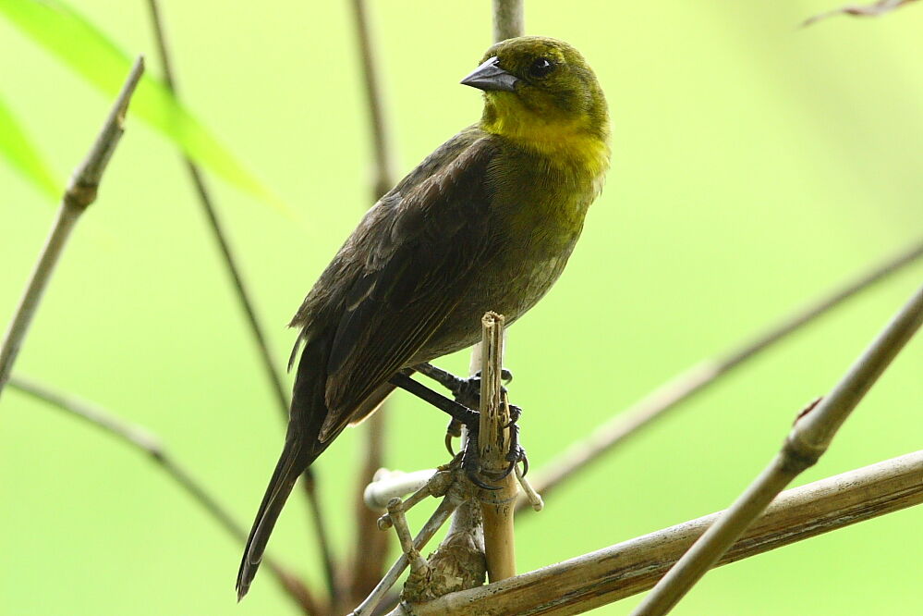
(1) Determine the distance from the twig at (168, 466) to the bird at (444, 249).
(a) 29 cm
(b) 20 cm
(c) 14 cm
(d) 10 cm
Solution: d
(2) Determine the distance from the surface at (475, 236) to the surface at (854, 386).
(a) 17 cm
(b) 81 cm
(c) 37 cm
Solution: a
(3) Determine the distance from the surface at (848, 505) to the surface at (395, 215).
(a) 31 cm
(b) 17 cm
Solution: b
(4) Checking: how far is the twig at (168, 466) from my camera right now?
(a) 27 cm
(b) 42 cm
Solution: b
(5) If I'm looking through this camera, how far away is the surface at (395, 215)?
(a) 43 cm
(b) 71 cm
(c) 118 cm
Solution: a
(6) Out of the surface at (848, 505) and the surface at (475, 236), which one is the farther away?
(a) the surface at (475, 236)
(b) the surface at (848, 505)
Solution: a
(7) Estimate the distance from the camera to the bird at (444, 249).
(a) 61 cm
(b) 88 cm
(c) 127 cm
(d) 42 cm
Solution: d
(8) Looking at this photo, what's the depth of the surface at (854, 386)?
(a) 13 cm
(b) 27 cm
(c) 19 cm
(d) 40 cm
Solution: b
